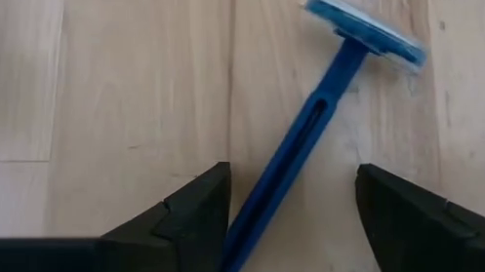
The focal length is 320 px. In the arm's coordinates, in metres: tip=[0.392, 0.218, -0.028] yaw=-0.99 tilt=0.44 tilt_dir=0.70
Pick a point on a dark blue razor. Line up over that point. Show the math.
Dark blue razor: at (318, 129)
Going straight down, the gripper lands at: (291, 173)
Offset right in the picture ≈ 0.010 m
Offset up in the picture ≈ 0.015 m
Picture right, in the arm's axes = (cos(yaw), sin(yaw)) = (cos(-0.99), sin(-0.99)) = (0.549, -0.836)
Picture up, in the arm's axes = (-sin(yaw), cos(yaw)) = (0.836, 0.549)
Move = offset right × picture right + offset up × picture up = 0.010 × (0.549, -0.836) + 0.015 × (0.836, 0.549) = (0.018, 0.000) m
New position = tip + move = (0.392, 0.218) + (0.018, 0.000) = (0.410, 0.218) m
Distance to move = √(0.018² + 0.000²) = 0.018 m
Already lined up (within 0.02 m)? 0.018 < 0.02, so yes
